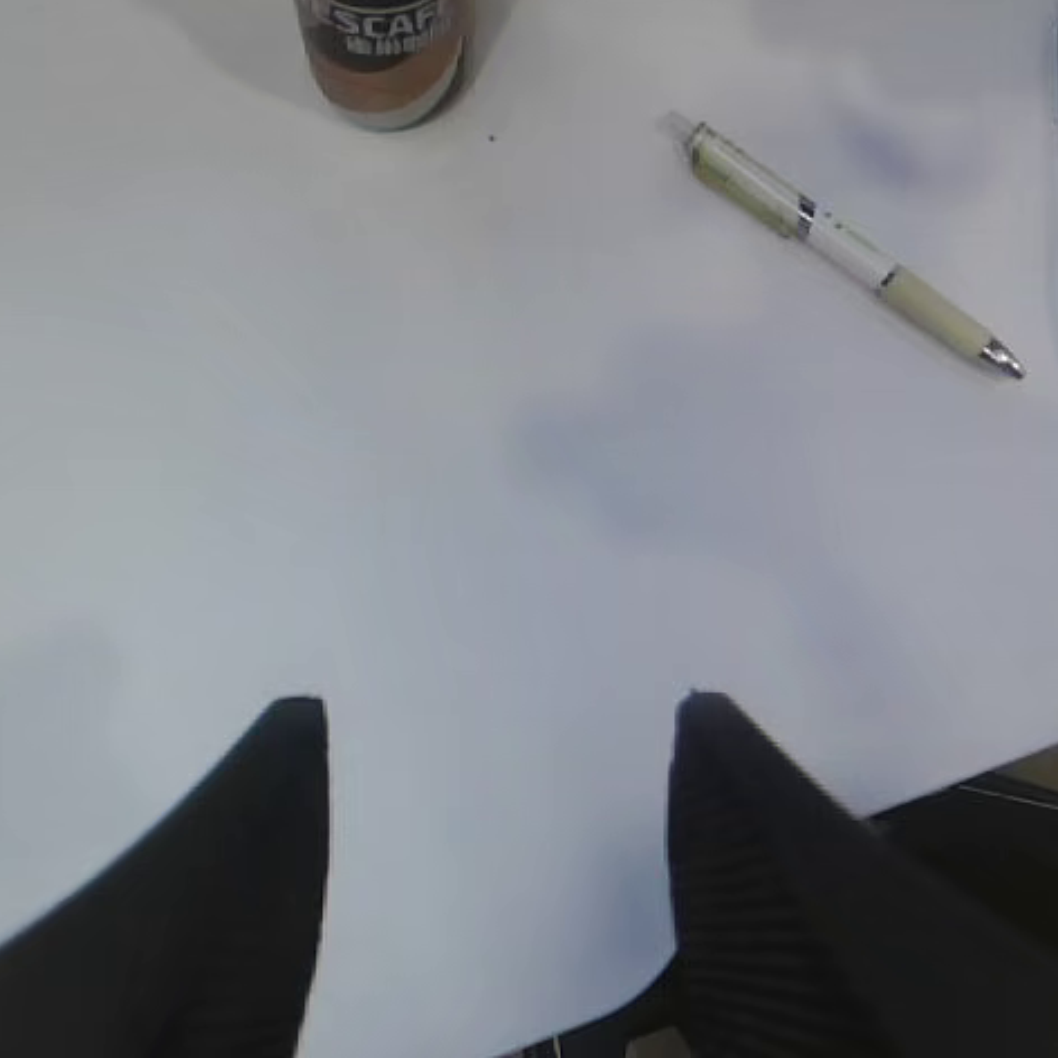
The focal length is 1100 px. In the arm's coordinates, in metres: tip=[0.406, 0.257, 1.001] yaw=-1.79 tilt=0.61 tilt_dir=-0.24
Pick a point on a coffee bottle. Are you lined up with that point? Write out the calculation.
Coffee bottle: pixel (386, 39)
Going straight down, the gripper lands at: (474, 767)
Gap right in the picture ≈ -0.030 m
Gap up in the picture ≈ 0.215 m
Picture right, in the arm's axes = (cos(yaw), sin(yaw)) = (cos(-1.79), sin(-1.79)) = (-0.217, -0.976)
Picture up, in the arm's axes = (-sin(yaw), cos(yaw)) = (0.976, -0.217)
Move = gap right × picture right + gap up × picture up = -0.030 × (-0.217, -0.976) + 0.215 × (0.976, -0.217) = (0.216, -0.017) m
New position = tip + move = (0.406, 0.257) + (0.216, -0.017) = (0.622, 0.240) m
Length of the move = √(0.216² + (-0.017)²) = 0.217 m
Lined up (within 0.02 m)? 0.217 ≥ 0.02, so no
